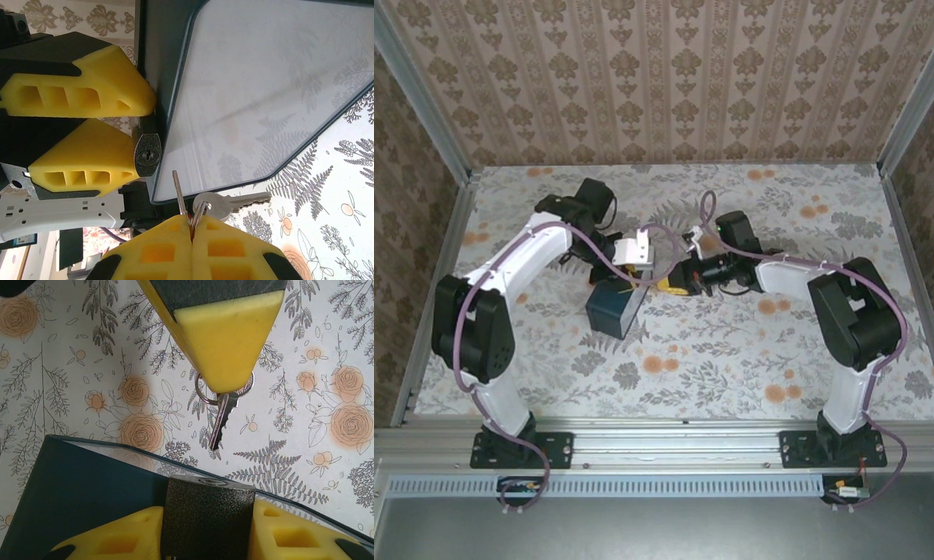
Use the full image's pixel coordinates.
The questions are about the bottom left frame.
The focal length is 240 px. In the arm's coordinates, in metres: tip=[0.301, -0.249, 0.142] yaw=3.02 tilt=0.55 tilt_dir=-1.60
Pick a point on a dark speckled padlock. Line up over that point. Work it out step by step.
Dark speckled padlock: at (209, 523)
Going straight down, the gripper lands at: (204, 515)
Gap right in the picture ~ 0.003 m
Gap up in the picture ~ 0.000 m
Picture right, in the arm's axes = (cos(yaw), sin(yaw)) = (cos(3.02), sin(3.02)) = (-0.993, 0.121)
Picture up, in the arm's axes = (-sin(yaw), cos(yaw)) = (-0.121, -0.993)
Move = gap right * picture right + gap up * picture up = 0.003 * (-0.993, 0.121) + 0.000 * (-0.121, -0.993) = (-0.003, 0.000) m
Goal = tip + move = (0.301, -0.249) + (-0.003, 0.000) = (0.298, -0.249) m
Length of the move = sqrt((-0.003)**2 + 0.000**2) = 0.003 m
Already lined up (within 0.02 m)? 0.003 < 0.02, so yes
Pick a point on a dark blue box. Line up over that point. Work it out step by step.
Dark blue box: at (80, 489)
Going straight down, the gripper lands at: (204, 515)
Gap right in the picture ~ -0.051 m
Gap up in the picture ~ 0.010 m
Picture right, in the arm's axes = (cos(yaw), sin(yaw)) = (cos(3.02), sin(3.02)) = (-0.993, 0.121)
Picture up, in the arm's axes = (-sin(yaw), cos(yaw)) = (-0.121, -0.993)
Move = gap right * picture right + gap up * picture up = -0.051 * (-0.993, 0.121) + 0.010 * (-0.121, -0.993) = (0.049, -0.016) m
Goal = tip + move = (0.301, -0.249) + (0.049, -0.016) = (0.350, -0.265) m
Length of the move = sqrt(0.049**2 + (-0.016)**2) = 0.052 m
Already lined up (within 0.02 m)? 0.052 >= 0.02, so no
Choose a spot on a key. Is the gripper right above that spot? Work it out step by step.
Key: at (219, 420)
Going straight down, the gripper lands at: (204, 515)
Gap right in the picture ~ 0.007 m
Gap up in the picture ~ 0.038 m
Picture right, in the arm's axes = (cos(yaw), sin(yaw)) = (cos(3.02), sin(3.02)) = (-0.993, 0.121)
Picture up, in the arm's axes = (-sin(yaw), cos(yaw)) = (-0.121, -0.993)
Move = gap right * picture right + gap up * picture up = 0.007 * (-0.993, 0.121) + 0.038 * (-0.121, -0.993) = (-0.012, -0.037) m
Goal = tip + move = (0.301, -0.249) + (-0.012, -0.037) = (0.289, -0.286) m
Length of the move = sqrt((-0.012)**2 + (-0.037)**2) = 0.039 m
Lined up (within 0.02 m)? 0.039 >= 0.02, so no
